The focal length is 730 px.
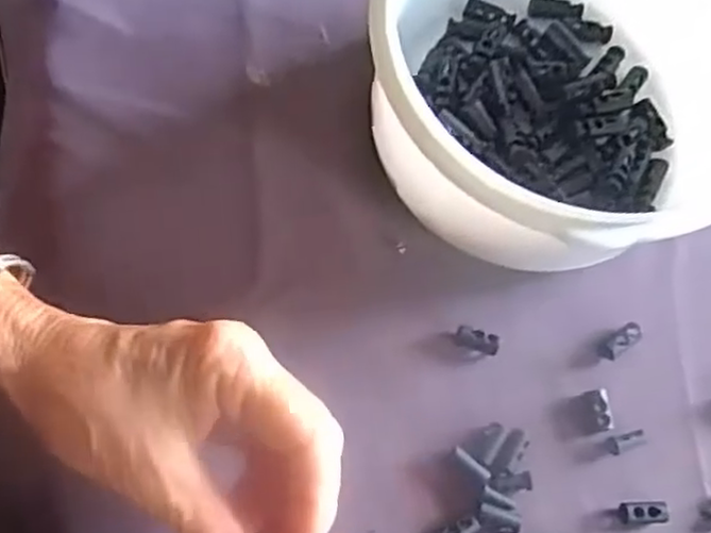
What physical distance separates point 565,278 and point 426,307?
0.062 m

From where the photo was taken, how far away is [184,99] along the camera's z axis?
348mm

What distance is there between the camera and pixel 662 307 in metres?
0.339

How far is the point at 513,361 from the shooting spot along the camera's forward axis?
0.328 m

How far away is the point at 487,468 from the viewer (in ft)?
0.991

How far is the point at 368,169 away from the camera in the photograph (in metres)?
0.347

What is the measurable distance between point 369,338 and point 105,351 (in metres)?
0.127

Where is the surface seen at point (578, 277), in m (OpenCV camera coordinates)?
(0.096, 0.008, 0.338)

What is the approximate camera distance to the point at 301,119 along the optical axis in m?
0.353

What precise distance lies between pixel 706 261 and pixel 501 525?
149 mm

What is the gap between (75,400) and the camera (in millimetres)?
221

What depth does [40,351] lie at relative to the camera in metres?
0.230

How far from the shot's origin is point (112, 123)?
337 millimetres

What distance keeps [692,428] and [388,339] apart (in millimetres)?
138

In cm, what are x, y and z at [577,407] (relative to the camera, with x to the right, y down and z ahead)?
(9.5, 6.4, 32.4)

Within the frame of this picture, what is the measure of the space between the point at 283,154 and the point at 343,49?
6.5 cm

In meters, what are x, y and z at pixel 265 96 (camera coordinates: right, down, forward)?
(-0.044, -0.075, 0.354)
